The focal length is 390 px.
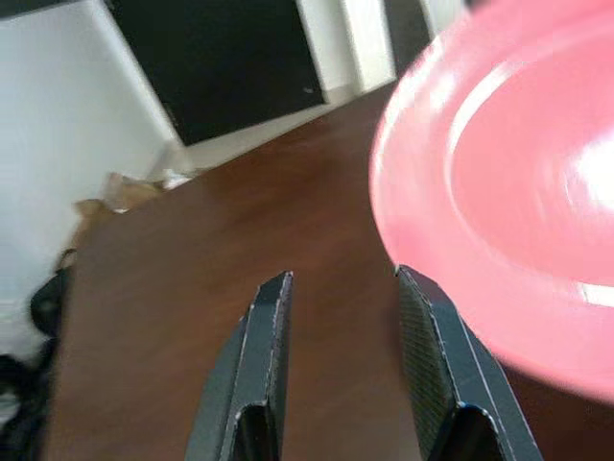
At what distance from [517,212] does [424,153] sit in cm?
5.9

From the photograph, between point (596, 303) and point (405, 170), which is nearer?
point (596, 303)

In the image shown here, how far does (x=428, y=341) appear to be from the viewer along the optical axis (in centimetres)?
7.9

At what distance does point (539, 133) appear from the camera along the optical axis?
0.621ft

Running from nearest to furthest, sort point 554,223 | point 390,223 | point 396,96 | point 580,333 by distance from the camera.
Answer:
1. point 580,333
2. point 554,223
3. point 390,223
4. point 396,96

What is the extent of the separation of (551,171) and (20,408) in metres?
1.149

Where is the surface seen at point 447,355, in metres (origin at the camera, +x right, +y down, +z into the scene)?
(0.025, 0.024, 0.072)

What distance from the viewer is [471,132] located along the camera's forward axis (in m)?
0.204

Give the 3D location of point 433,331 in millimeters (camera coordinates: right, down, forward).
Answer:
(24, 21, 78)

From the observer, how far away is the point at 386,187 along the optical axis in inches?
7.96

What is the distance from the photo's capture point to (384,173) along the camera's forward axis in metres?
0.206

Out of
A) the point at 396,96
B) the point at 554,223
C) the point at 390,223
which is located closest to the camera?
the point at 554,223

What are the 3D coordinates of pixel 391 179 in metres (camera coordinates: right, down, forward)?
(0.042, -0.026, 0.204)

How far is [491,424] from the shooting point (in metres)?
0.062

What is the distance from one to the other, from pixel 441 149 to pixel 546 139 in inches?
1.92

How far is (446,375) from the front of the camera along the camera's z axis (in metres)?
0.069

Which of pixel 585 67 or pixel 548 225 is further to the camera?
pixel 585 67

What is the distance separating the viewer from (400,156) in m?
0.208

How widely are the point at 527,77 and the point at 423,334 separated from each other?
18.1 cm

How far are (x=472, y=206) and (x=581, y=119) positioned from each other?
0.071m

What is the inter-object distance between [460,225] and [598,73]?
104 millimetres

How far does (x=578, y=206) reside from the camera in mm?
161

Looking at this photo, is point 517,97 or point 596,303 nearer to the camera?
point 596,303
